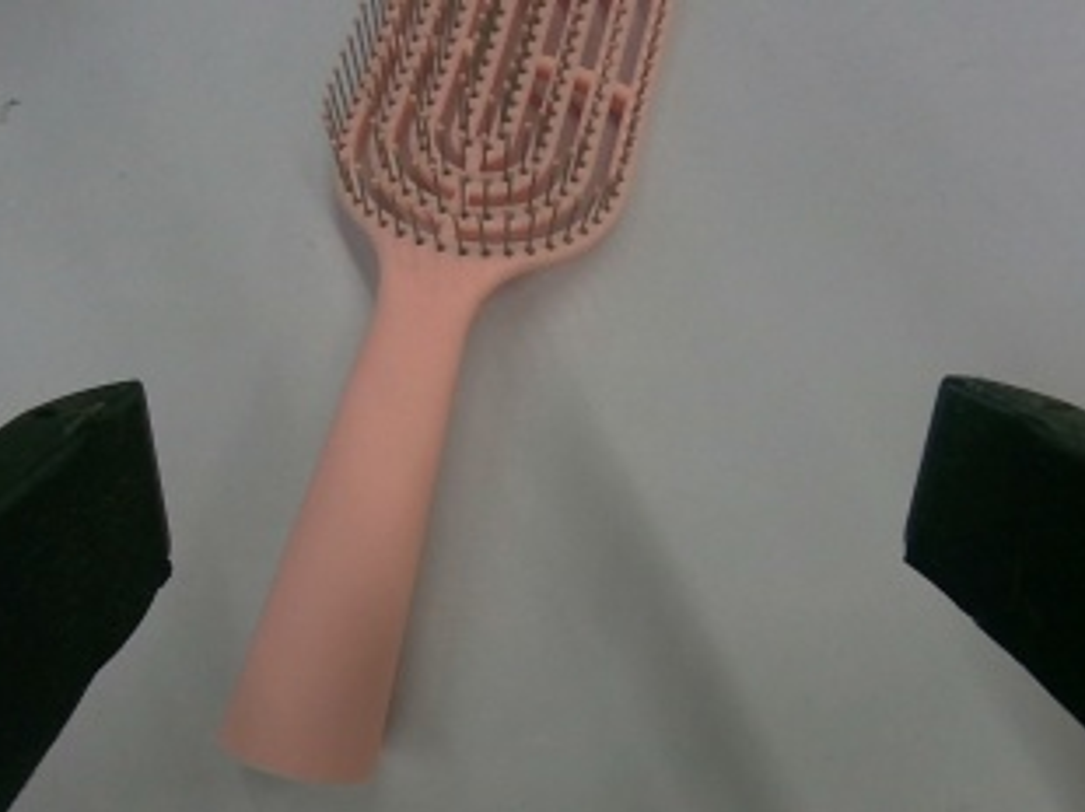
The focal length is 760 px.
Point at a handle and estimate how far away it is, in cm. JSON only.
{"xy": [379, 509], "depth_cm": 14.7}
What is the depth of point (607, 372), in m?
0.18
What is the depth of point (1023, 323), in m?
0.18
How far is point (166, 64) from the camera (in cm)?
20.0
